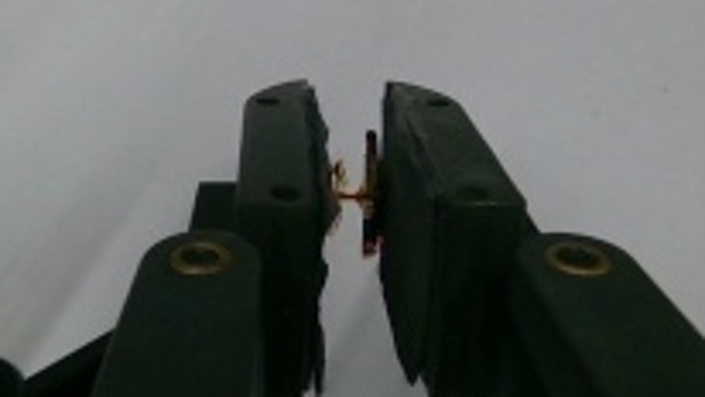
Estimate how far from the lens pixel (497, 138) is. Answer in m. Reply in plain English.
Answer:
Pixel (497, 138) has a depth from the camera of 0.151 meters.
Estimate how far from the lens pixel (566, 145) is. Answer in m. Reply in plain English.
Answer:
Pixel (566, 145) has a depth from the camera of 0.151 meters.
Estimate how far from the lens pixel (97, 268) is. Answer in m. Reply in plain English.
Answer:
Pixel (97, 268) has a depth from the camera of 0.135 meters.
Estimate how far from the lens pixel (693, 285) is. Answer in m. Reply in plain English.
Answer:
Pixel (693, 285) has a depth from the camera of 0.139 meters.
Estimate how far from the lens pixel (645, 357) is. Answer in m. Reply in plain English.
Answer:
Pixel (645, 357) has a depth from the camera of 0.064 meters.
